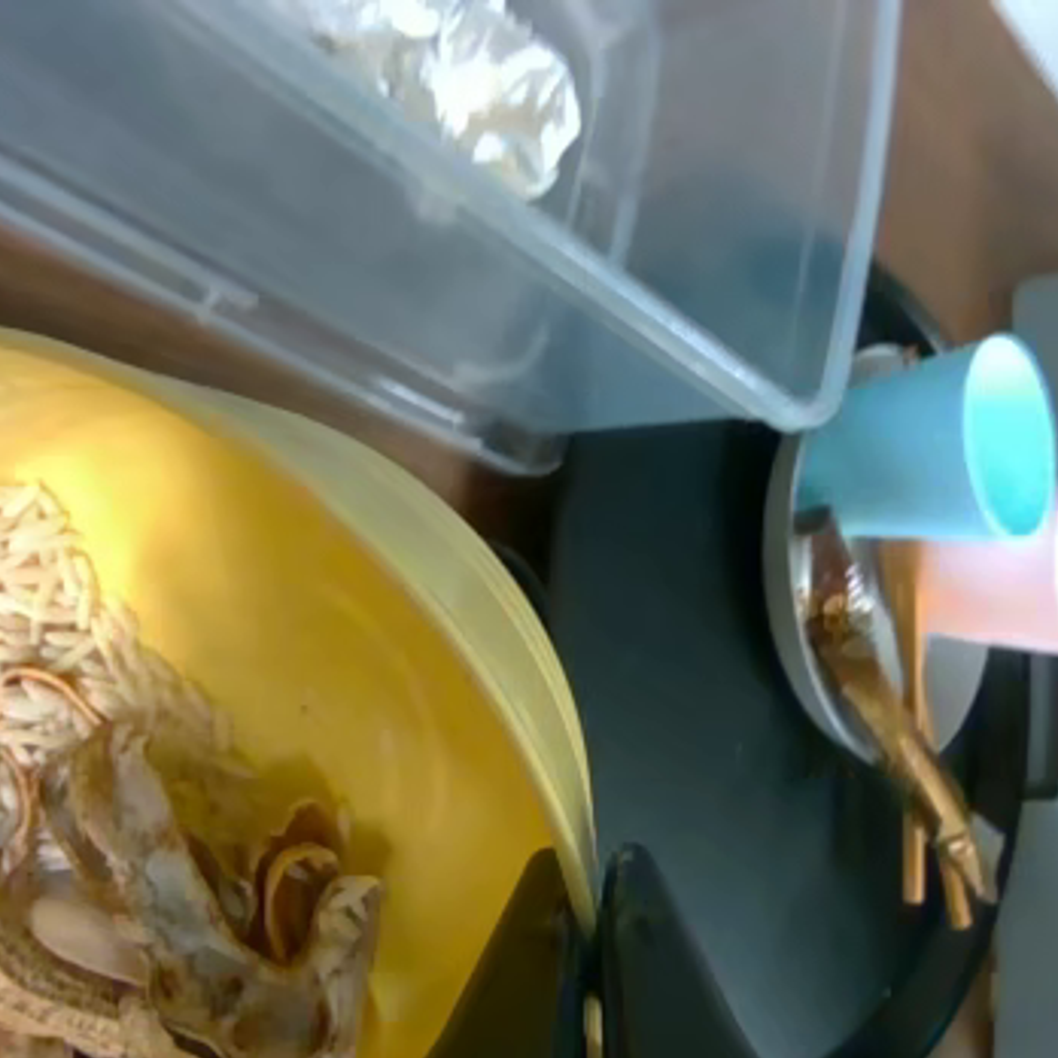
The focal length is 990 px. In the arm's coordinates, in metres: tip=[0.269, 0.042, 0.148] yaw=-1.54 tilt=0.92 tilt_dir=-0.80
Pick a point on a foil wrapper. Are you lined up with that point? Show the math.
Foil wrapper: at (454, 59)
Where the gripper would land if lowered vertically: (69, 756)
Error right in the picture: about 0.065 m
Error up in the picture: about 0.171 m
Picture right, in the arm's axes = (cos(yaw), sin(yaw)) = (cos(-1.54), sin(-1.54)) = (0.031, -1.000)
Picture up, in the arm's axes = (-sin(yaw), cos(yaw)) = (1.000, 0.031)
Move = error right * picture right + error up * picture up = 0.065 * (0.031, -1.000) + 0.171 * (1.000, 0.031) = (0.173, -0.060) m
Target = tip + move = (0.269, 0.042) + (0.173, -0.060) = (0.442, -0.018) m
Distance to move = sqrt(0.173^2 + (-0.060)^2) = 0.183 m
Lined up (within 0.02 m)? 0.183 >= 0.02, so no
